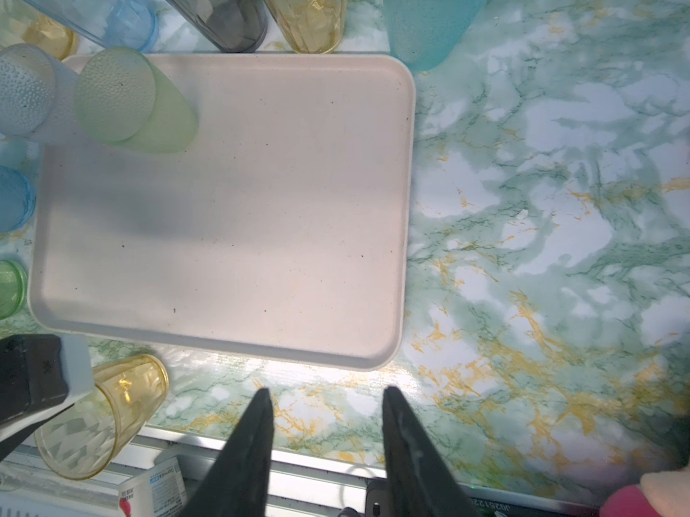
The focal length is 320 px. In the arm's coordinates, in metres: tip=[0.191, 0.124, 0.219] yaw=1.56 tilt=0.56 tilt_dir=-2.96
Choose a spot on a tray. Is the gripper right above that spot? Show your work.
Tray: pixel (238, 191)
Going straight down, the gripper lands at: (349, 298)
Offset right in the image ≈ -0.108 m
Offset up in the image ≈ 0.097 m
Image right, in the arm's axes = (cos(yaw), sin(yaw)) = (cos(1.56), sin(1.56)) = (0.011, 1.000)
Image up, in the arm's axes = (-sin(yaw), cos(yaw)) = (-1.000, 0.011)
Move = offset right · image right + offset up · image up = -0.108 · (0.011, 1.000) + 0.097 · (-1.000, 0.011) = (-0.098, -0.107) m
Goal = tip + move = (0.191, 0.124) + (-0.098, -0.107) = (0.093, 0.017) m
Length of the move = √((-0.098)² + (-0.107)²) = 0.145 m
Lined up (within 0.02 m)? 0.145 ≥ 0.02, so no
